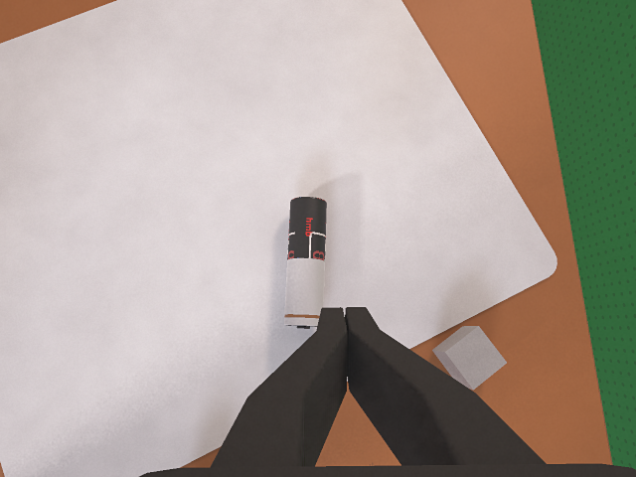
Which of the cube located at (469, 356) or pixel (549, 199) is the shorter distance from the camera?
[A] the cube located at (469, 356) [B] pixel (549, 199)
[A] the cube located at (469, 356)

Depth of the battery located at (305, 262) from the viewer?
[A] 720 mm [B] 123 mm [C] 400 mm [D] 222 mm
[D] 222 mm

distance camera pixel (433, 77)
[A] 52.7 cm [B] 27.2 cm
[B] 27.2 cm

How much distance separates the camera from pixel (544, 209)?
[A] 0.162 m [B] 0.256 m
[B] 0.256 m

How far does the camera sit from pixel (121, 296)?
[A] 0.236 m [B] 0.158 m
[A] 0.236 m

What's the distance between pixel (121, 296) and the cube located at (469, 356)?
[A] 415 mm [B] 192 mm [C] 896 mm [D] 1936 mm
[B] 192 mm

